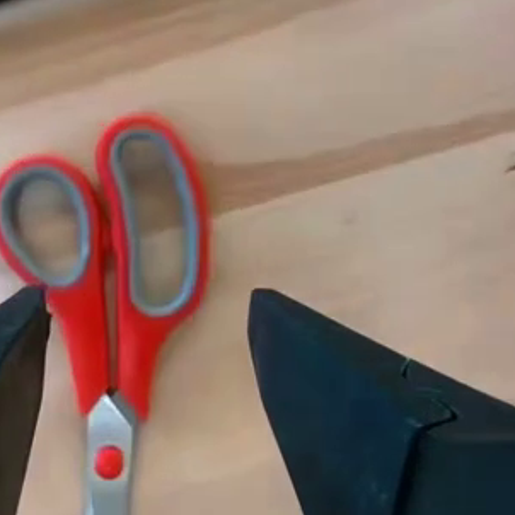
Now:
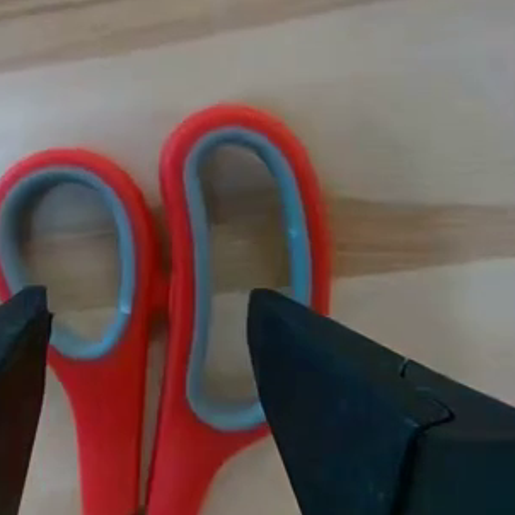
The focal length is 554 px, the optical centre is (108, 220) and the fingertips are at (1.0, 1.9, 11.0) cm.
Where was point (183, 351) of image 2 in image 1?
[126, 272]
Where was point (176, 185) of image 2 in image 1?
[107, 165]
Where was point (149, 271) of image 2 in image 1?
[98, 227]
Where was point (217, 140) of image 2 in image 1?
[126, 138]
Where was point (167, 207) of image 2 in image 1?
[103, 180]
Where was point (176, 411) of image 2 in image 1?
[127, 312]
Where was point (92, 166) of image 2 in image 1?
[53, 162]
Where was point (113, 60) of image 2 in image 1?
[61, 97]
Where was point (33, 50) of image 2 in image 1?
[6, 98]
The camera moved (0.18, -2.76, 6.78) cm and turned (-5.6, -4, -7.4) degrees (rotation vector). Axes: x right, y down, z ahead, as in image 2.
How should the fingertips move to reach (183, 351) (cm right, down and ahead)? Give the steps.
In image 1: (126, 272)
Lens distortion: small
Without the rotation = (126, 272) rotated by (5.6, 4, 7.4) degrees = (161, 222)
Parallax in y = 222 - 351 = -129 px
Pixels from centre = 222 - 220 = 2 px
Depth = (focal length * move down - pixels from centre * move ahead) / parallax = (554 * (-2.76) - 2 * 6.78) / (-129) = (-1529.04 - 13.56) / (-129) = -1542.6 / (-129) = 12.0 cm
Right of the camera = (x - centre x) * depth / focal length = (183 - 108) * 12.0 / 554 = 1.6 cm
Down from the camera = (y - centre y) * depth / focal length = (351 - 220) * 12.0 / 554 = 2.8 cm
From the fingertips = (right, down, depth) - fingertips = (1.6, 2.8, 12.0) - (1.0, 1.9, 11.0) = (0.6, 0.9, 1.0) cm
If I closed now, would that point be between the fingertips? maybe
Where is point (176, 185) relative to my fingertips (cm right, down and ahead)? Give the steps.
In image 1: (107, 165)
Lens distortion: small
Without the rotation = (107, 165) rotated by (5.6, 4, 7.4) degrees = (157, 112)
Parallax in y = 112 - 185 = -73 px
Pixels from centre = 112 - 220 = -108 px
Depth = (focal length * move down - pixels from centre * move ahead) / parallax = (554 * (-2.76) - (-108) * 6.78) / (-73) = (-1529.04 - (-732.24)) / (-73) = -796.8 / (-73) = 10.9 cm
Right of the camera = (x - centre x) * depth / focal length = (176 - 108) * 10.9 / 554 = 1.3 cm
Down from the camera = (y - centre y) * depth / focal length = (185 - 220) * 10.9 / 554 = -0.7 cm
From the fingertips = (right, down, depth) - fingertips = (1.3, -0.7, 10.9) - (1.0, 1.9, 11.0) = (0.3, -2.6, -0.1) cm
If I closed now, would that point be between the fingertips? no
